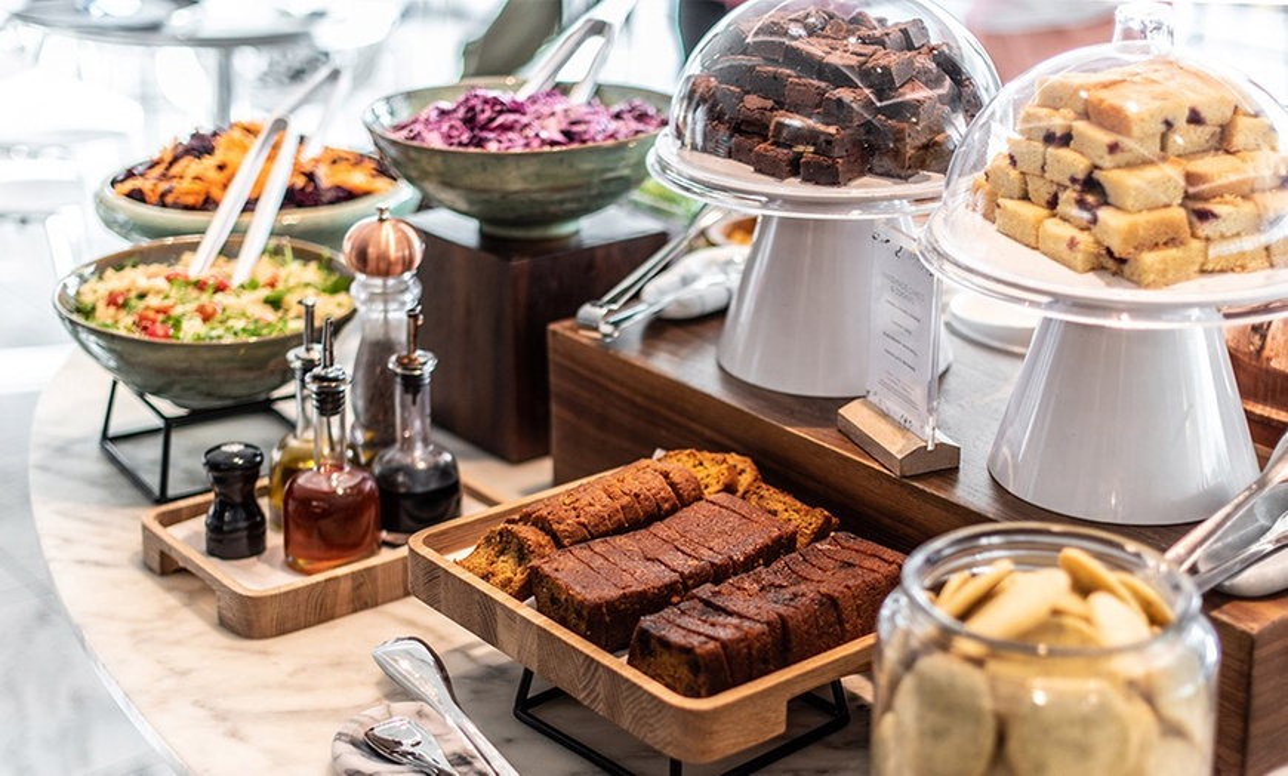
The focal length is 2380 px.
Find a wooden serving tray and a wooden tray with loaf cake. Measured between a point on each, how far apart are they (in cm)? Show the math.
Wooden serving tray: at (612, 670), depth ≈ 170.7 cm
Wooden tray with loaf cake: at (666, 597), depth ≈ 180.9 cm
Difference in the image plane ≈ 5.9 cm
Depth difference = 180.9 - 170.7 = 10.2 cm
Distance = √(difference in the image plane² + depth difference²) = √(5.9² + 10.2²) = 11.8 cm
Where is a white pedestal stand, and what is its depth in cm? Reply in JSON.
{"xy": [1125, 425], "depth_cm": 181.6}
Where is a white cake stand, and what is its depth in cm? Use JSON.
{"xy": [797, 267], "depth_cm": 209.8}
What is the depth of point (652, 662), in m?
1.724
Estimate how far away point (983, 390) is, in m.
2.110
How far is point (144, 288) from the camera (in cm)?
234.2
